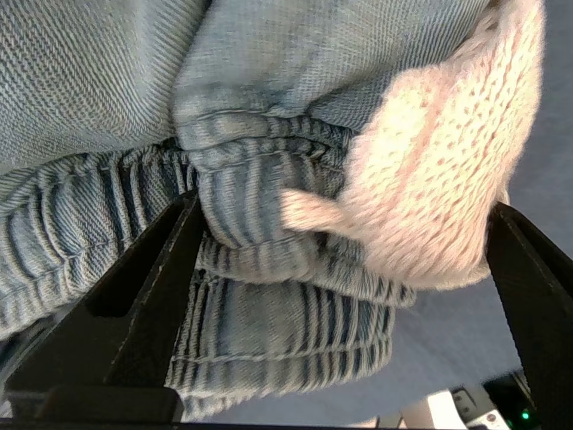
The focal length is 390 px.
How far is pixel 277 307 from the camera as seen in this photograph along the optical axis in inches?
4.90

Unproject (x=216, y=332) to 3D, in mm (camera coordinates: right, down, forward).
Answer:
(-22, 37, 124)

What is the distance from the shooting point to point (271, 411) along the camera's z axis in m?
0.204

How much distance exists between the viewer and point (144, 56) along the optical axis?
10.2 cm

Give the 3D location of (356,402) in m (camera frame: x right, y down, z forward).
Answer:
(0.037, 0.098, 0.197)

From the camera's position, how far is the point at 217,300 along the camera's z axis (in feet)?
0.409

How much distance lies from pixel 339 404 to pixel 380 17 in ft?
0.591

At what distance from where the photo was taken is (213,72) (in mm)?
103

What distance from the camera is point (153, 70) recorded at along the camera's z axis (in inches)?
4.06

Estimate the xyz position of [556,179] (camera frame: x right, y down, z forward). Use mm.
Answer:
(93, -12, 125)

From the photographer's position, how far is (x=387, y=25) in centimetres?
9.4

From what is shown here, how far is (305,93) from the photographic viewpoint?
10.4cm

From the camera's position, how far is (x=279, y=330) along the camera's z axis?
0.407ft
